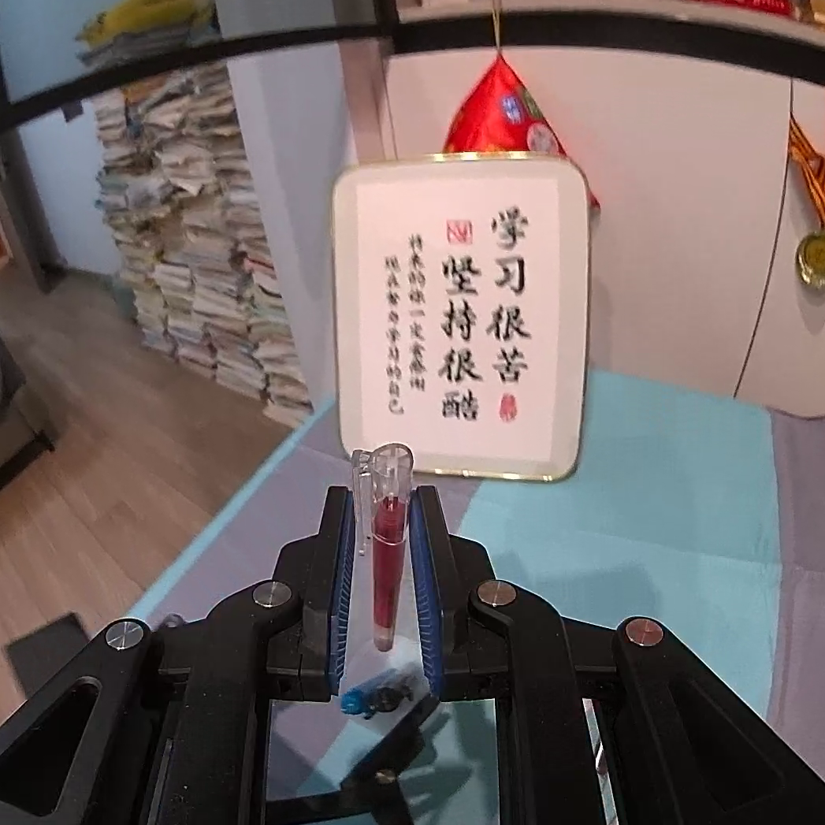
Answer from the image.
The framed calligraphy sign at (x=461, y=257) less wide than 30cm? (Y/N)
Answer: Y
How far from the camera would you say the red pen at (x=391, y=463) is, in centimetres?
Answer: 12.9cm
